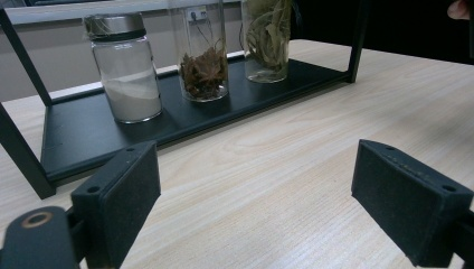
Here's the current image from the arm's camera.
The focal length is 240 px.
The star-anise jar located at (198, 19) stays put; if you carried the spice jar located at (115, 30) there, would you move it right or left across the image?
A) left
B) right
B) right
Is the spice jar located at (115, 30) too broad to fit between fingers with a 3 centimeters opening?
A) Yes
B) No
A) Yes
